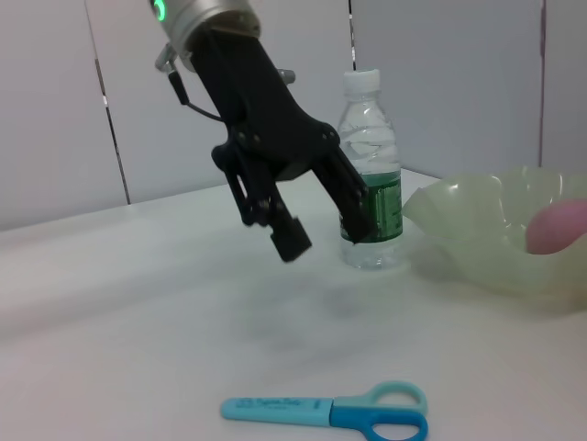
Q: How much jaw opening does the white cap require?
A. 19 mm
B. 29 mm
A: A
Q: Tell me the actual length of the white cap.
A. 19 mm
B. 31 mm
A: B
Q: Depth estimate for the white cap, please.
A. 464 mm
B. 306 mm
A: A
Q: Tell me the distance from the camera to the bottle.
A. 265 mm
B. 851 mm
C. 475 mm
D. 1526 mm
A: C
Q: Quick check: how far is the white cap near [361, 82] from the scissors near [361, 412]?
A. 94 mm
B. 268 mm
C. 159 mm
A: B
